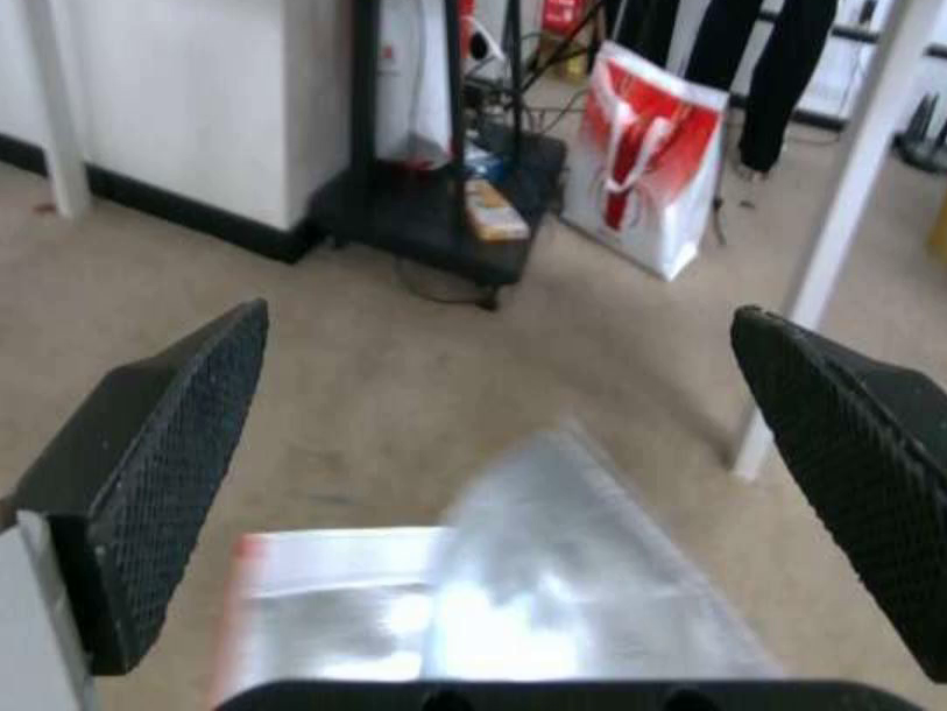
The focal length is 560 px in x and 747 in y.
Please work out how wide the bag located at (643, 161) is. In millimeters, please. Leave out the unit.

304

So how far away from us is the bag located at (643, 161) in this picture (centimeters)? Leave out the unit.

114.2

